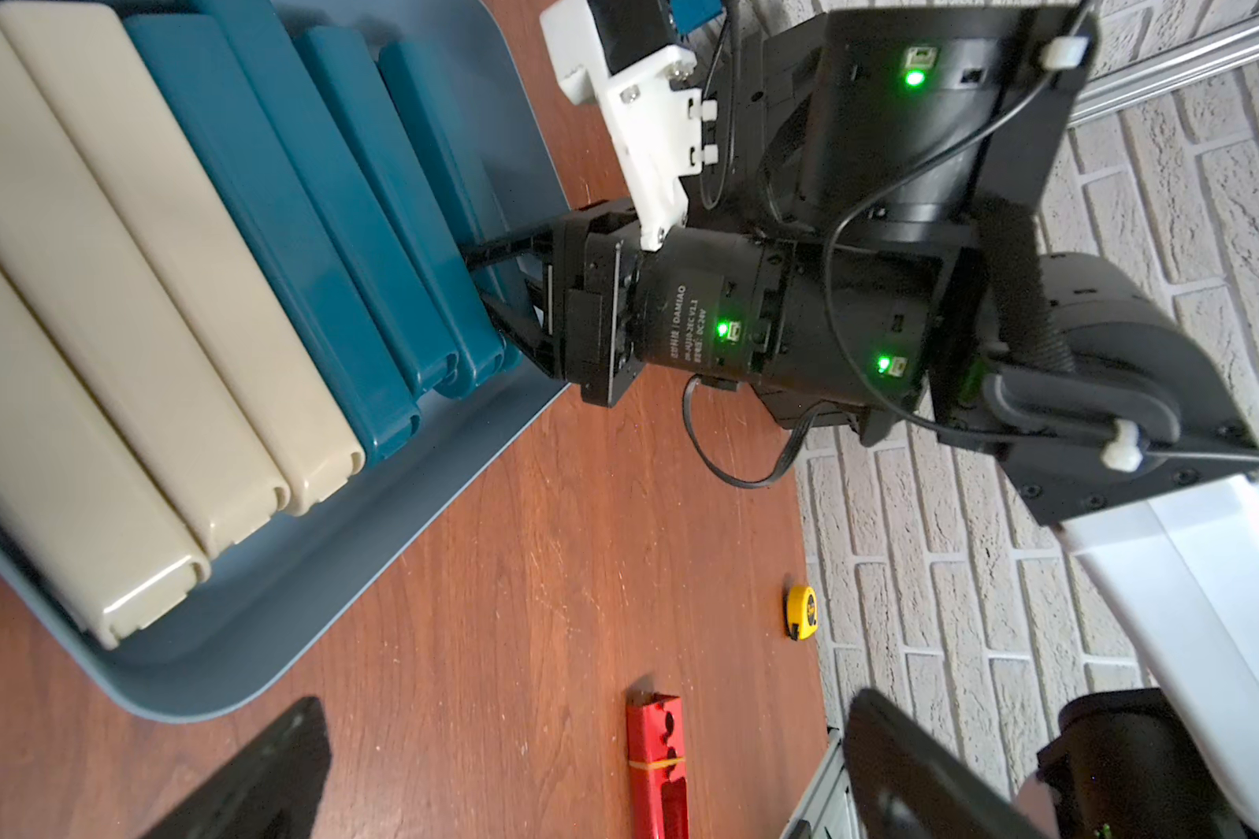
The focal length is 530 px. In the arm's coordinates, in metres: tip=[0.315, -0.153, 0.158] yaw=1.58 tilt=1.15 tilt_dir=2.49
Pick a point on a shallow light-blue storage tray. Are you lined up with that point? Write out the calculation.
Shallow light-blue storage tray: at (203, 662)
Going straight down, the gripper lands at: (304, 668)
Offset right in the image ≈ -0.016 m
Offset up in the image ≈ 0.001 m
Image right, in the arm's axes = (cos(yaw), sin(yaw)) = (cos(1.58), sin(1.58)) = (-0.009, 1.000)
Image up, in the arm's axes = (-sin(yaw), cos(yaw)) = (-1.000, -0.009)
Move = offset right × image right + offset up × image up = -0.016 × (-0.009, 1.000) + 0.001 × (-1.000, -0.009) = (-0.001, -0.016) m
Target = tip + move = (0.315, -0.153) + (-0.001, -0.016) = (0.314, -0.169) m
Distance to move = √((-0.001)² + (-0.016)²) = 0.016 m
Lined up (within 0.02 m)? 0.016 < 0.02, so yes
